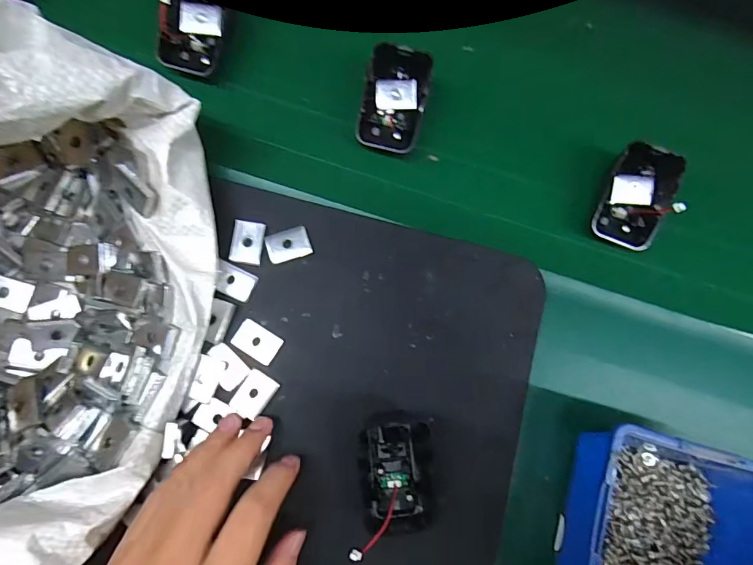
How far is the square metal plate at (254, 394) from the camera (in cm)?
27.8
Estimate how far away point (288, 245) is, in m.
0.291
